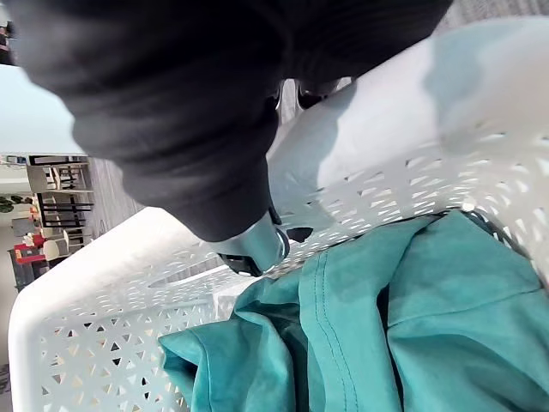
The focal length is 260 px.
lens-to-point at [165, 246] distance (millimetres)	98
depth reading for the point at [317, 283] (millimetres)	134
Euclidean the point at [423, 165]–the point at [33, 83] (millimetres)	94
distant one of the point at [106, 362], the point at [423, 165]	point at [106, 362]
